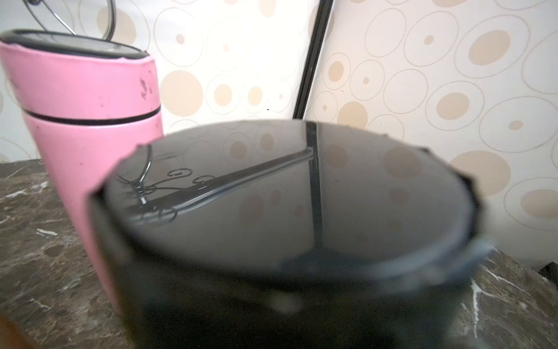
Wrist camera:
> What's the distance from my viewpoint to the pink thermos at (91, 120)?
A) 5.1 centimetres B) 2.7 centimetres C) 9.6 centimetres D) 18.0 centimetres
C
> Determine the distance from the pink thermos at (91, 120) to the point at (311, 90).
A) 246.5 centimetres B) 39.3 centimetres C) 133.7 centimetres D) 72.5 centimetres
D
> From where this photo was taken, how far away is the point at (311, 47)?
A) 43.9 centimetres B) 65.8 centimetres
B
> Please determine how far apart the point at (198, 123) and the point at (493, 117) are.
A) 69.4 centimetres B) 102.8 centimetres C) 225.3 centimetres D) 152.2 centimetres
A
> Which would the camera see as farther away: the point at (218, 59) or the point at (322, 55)?
A) the point at (218, 59) B) the point at (322, 55)
B
